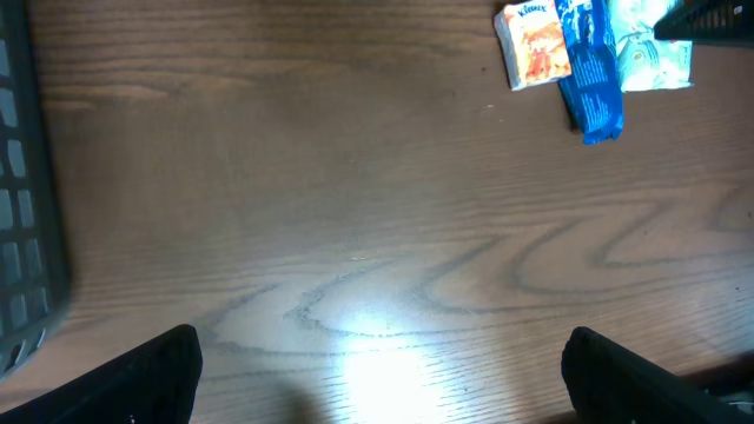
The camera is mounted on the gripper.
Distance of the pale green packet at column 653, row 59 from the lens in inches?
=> around 14.7 in
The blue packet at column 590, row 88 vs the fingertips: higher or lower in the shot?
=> higher
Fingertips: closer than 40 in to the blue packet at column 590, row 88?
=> yes
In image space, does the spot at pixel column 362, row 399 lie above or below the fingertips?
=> below
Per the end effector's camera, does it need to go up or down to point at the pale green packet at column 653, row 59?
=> up
